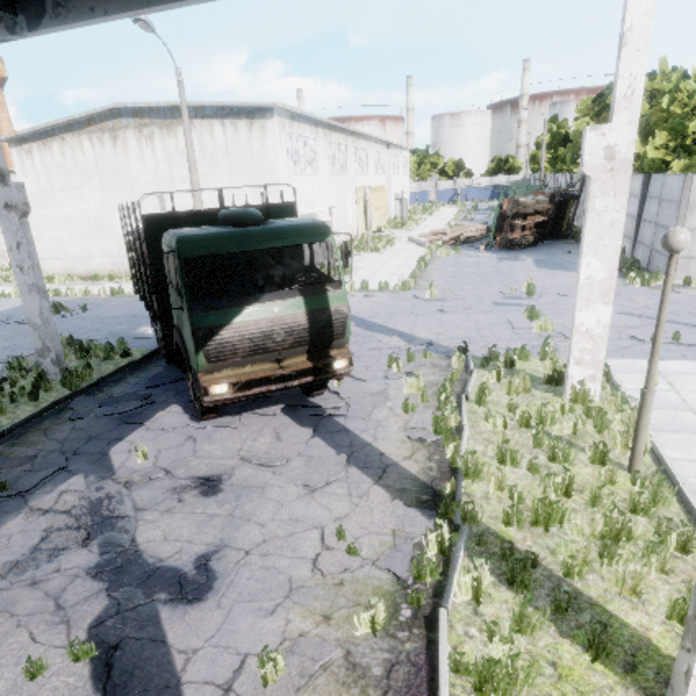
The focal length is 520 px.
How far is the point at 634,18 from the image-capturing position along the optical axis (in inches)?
348

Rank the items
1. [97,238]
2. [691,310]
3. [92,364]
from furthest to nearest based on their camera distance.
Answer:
[97,238]
[691,310]
[92,364]

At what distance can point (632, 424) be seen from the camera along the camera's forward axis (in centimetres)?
930

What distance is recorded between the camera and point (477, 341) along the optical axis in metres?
14.9

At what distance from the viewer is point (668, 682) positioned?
4547 mm

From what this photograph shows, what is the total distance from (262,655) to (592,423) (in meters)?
7.34

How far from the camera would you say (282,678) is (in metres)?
4.58

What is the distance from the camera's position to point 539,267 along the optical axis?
25855 mm

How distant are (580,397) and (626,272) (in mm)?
14067

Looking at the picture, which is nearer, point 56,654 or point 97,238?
point 56,654

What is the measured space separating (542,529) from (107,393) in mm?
10110

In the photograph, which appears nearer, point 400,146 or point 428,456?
point 428,456

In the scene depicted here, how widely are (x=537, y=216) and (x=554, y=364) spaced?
24.5 metres

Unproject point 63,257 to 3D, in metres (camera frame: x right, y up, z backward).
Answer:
(-17.56, 5.38, -31.77)

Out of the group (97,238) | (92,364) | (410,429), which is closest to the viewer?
(410,429)

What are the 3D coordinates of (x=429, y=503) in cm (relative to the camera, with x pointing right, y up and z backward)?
(114, -224, -734)

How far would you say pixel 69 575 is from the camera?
6066 millimetres

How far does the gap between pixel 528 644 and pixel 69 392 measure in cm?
1165

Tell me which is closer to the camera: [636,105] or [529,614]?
[529,614]

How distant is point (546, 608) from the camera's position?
540 cm

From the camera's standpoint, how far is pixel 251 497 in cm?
766

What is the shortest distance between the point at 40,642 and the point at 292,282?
701 centimetres

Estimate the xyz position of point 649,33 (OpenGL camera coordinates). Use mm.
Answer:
(4530, 4699, -8850)
